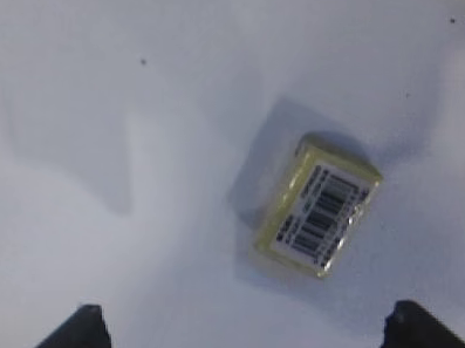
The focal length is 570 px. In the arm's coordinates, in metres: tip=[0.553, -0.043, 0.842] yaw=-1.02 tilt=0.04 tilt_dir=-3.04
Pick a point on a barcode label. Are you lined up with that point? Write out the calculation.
Barcode label: at (319, 219)
Where the gripper would land: (244, 220)
Error right in the picture ≈ 0.019 m
Error up in the picture ≈ 0.006 m
Picture right, in the arm's axes = (cos(yaw), sin(yaw)) = (cos(-1.02), sin(-1.02)) = (0.523, -0.852)
Picture up, in the arm's axes = (-sin(yaw), cos(yaw)) = (0.852, 0.523)
Move = error right * picture right + error up * picture up = 0.019 * (0.523, -0.852) + 0.006 * (0.852, 0.523) = (0.015, -0.013) m
Target = tip + move = (0.553, -0.043) + (0.015, -0.013) = (0.568, -0.056) m
Distance to move = sqrt(0.015^2 + (-0.013)^2) = 0.01985 m
Lined up (within 0.02 m)? 0.01985 < 0.02, so yes
